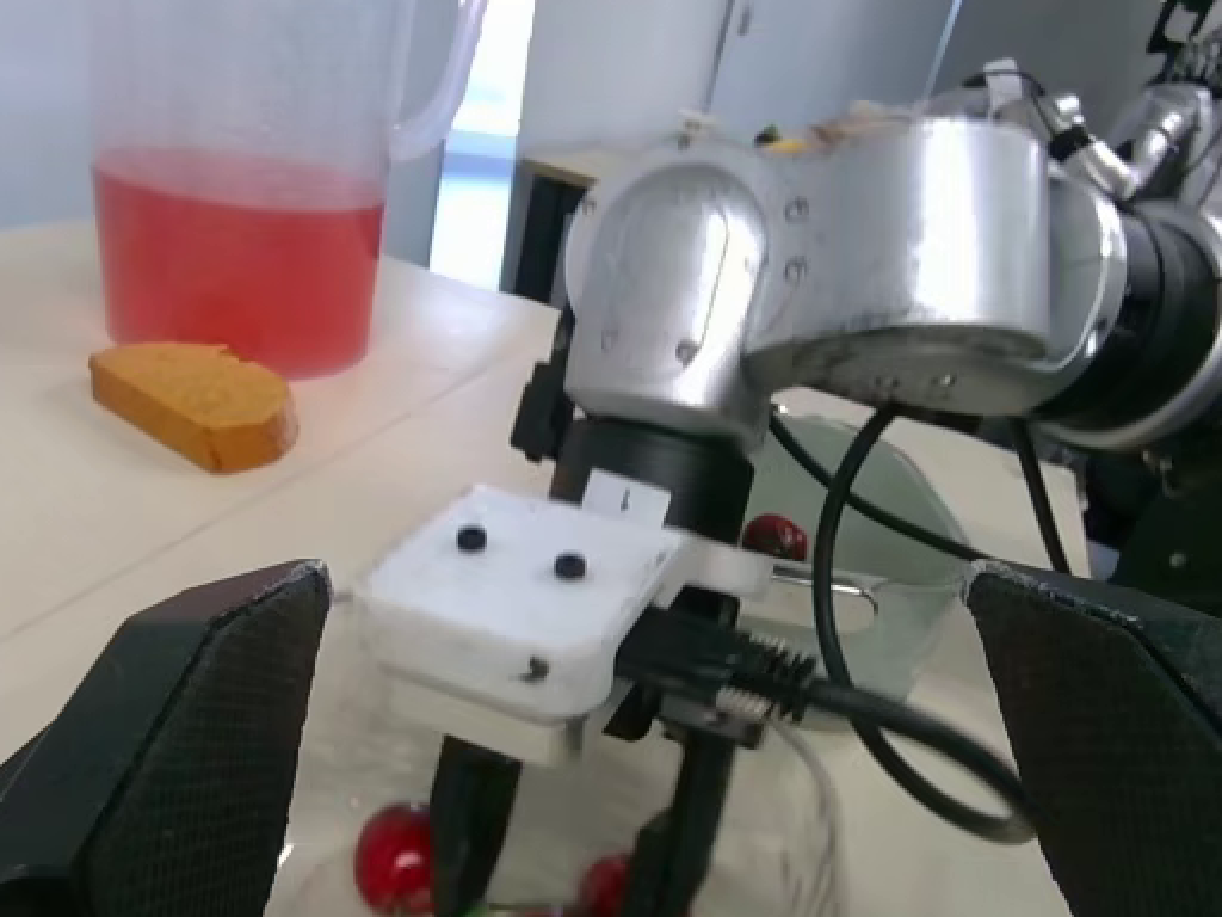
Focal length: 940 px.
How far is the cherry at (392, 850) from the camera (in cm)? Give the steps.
Real size ≈ 2.8 cm
Edges: (391, 805), (394, 913)
Size in pixels = √((394 − 391)² + (913 − 805)²) = 108 px
Distance from the camera = focal length × real size / size in pixels = 940 × 2.8 / 108 = 24.4 cm
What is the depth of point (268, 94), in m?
0.501
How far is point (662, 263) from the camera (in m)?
0.210
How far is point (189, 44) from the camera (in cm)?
47.7
